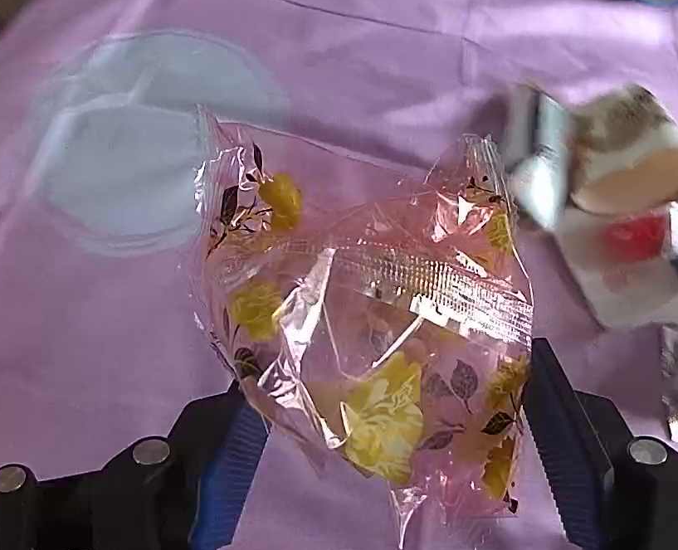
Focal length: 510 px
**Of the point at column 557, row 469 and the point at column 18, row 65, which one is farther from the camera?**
The point at column 18, row 65

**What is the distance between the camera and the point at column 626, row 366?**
263 mm

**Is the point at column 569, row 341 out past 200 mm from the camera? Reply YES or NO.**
YES

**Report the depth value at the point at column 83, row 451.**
202 mm

